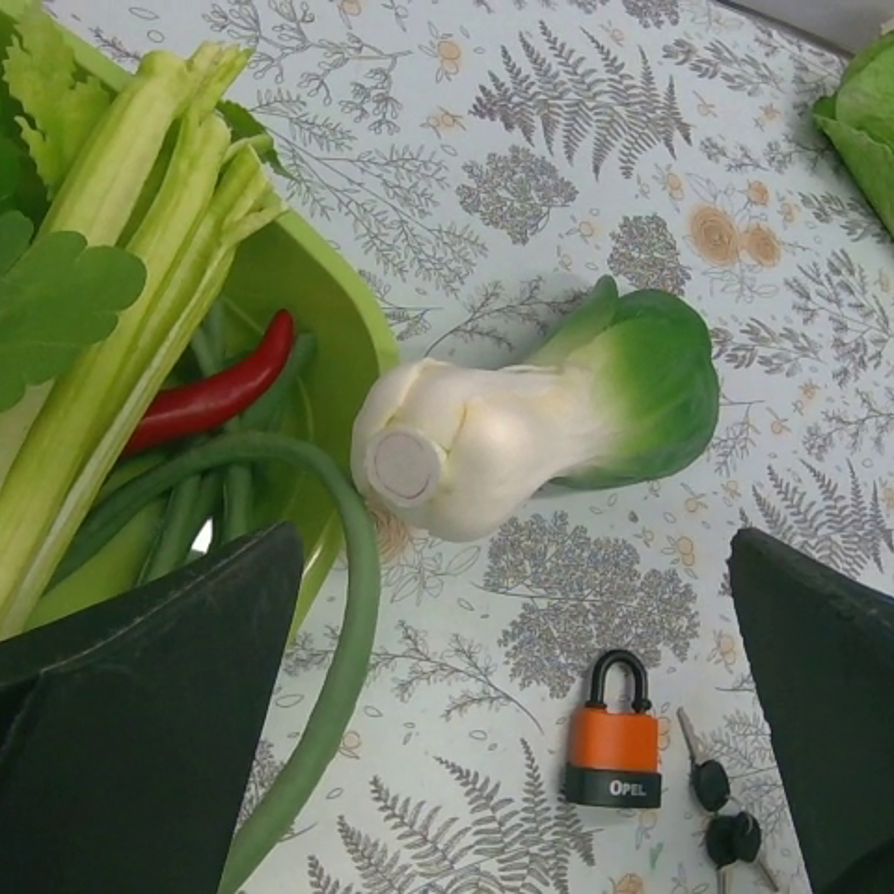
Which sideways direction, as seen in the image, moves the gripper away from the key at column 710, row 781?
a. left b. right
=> a
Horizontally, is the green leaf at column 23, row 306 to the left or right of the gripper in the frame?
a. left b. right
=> a
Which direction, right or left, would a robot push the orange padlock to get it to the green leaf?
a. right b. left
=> b
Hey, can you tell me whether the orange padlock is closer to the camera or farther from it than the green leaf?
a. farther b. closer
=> a
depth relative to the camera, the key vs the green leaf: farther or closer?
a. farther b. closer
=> a
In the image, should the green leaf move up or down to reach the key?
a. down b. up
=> a
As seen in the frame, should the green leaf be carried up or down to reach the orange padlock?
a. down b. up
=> a
